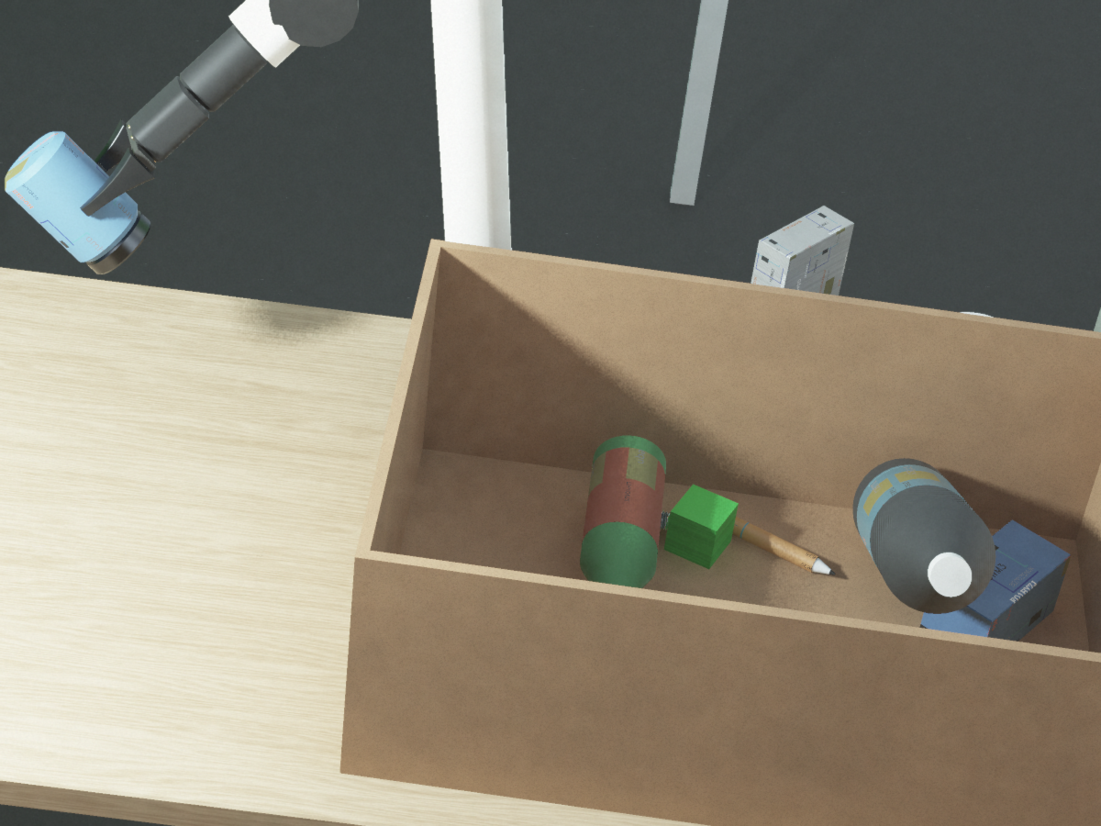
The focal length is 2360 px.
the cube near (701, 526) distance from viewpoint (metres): 1.98
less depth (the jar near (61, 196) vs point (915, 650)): point (915, 650)
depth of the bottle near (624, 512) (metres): 1.91
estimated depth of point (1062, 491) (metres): 2.05
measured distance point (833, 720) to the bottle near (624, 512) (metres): 0.29
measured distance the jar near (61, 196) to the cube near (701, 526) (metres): 0.60
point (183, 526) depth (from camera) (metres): 1.98
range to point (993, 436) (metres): 2.02
